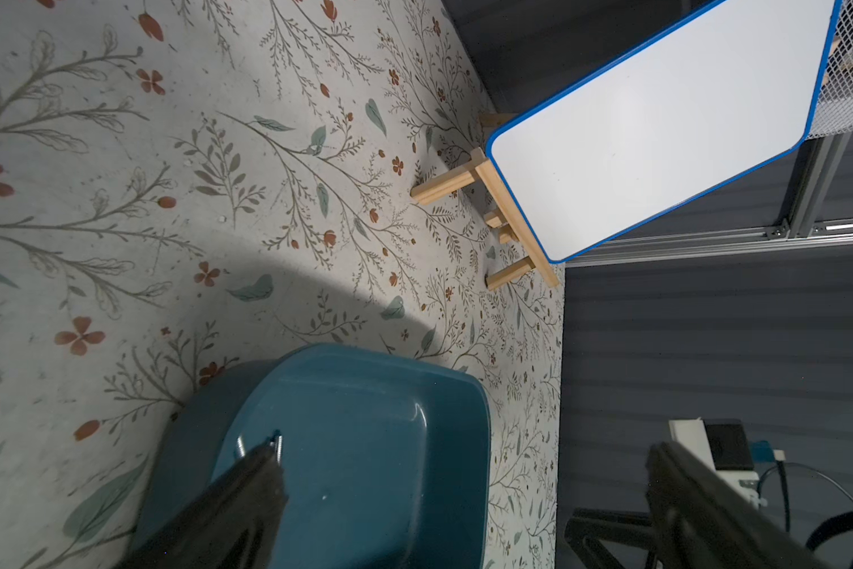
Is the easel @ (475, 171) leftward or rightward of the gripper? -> Right, judging by the image.
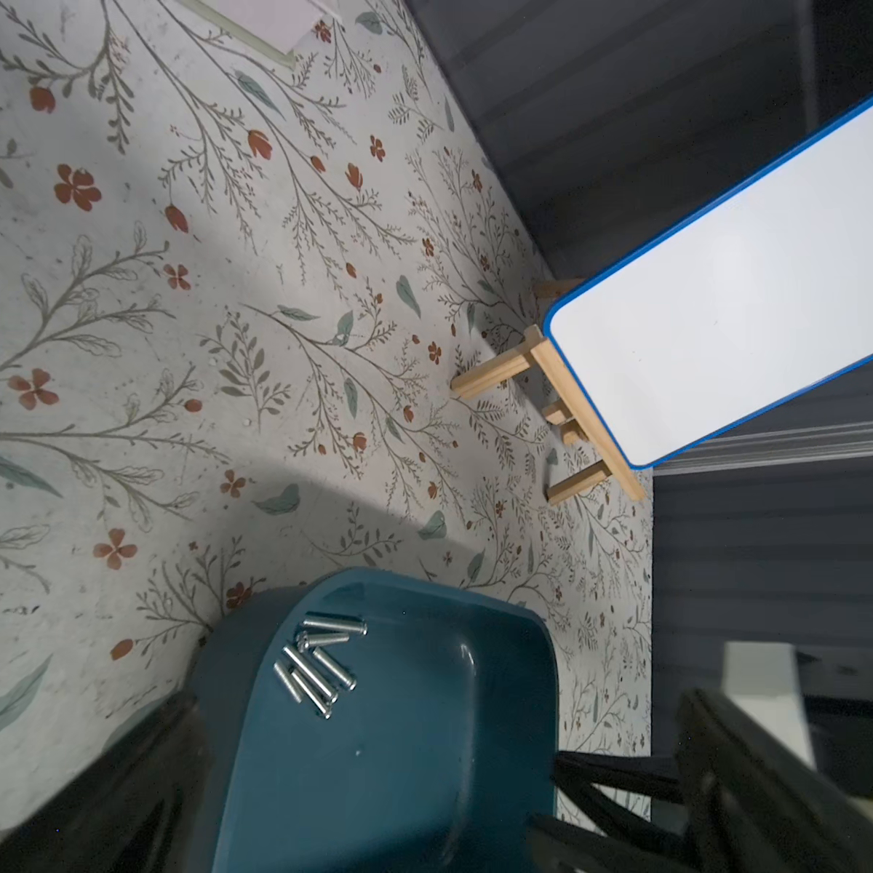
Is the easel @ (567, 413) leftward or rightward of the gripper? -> Right, judging by the image.
